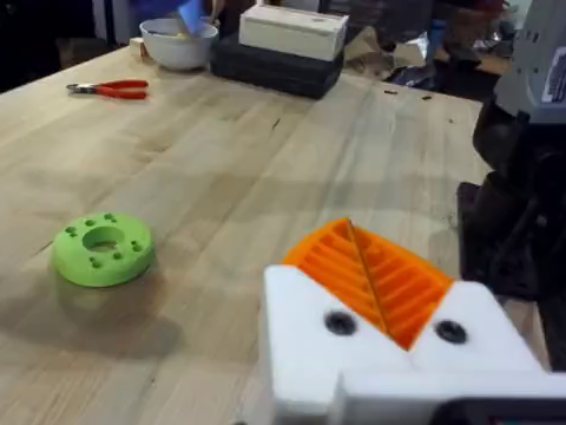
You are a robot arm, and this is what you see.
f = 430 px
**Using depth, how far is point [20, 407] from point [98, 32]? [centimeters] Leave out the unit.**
257.6

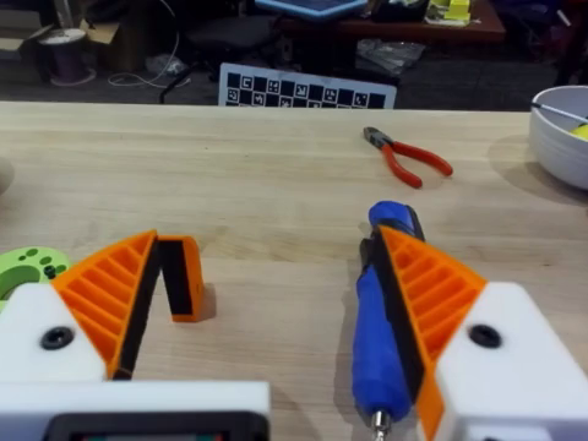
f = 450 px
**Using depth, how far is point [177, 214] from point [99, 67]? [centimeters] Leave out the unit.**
302.6

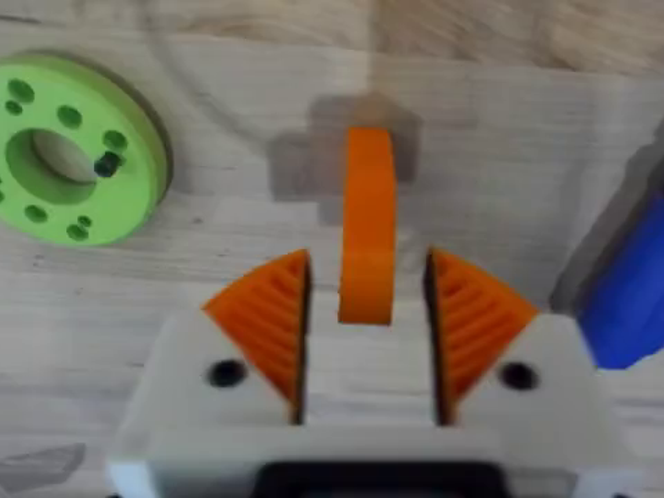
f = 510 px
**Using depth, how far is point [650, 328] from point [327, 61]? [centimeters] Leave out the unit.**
19.8

